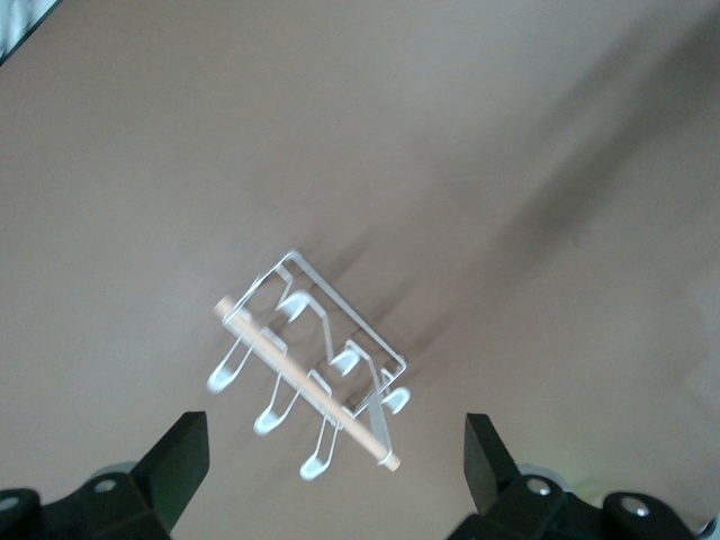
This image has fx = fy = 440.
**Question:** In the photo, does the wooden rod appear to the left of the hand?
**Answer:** yes

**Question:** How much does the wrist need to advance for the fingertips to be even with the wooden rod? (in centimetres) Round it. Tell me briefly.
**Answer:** About 26 centimetres, forward only.

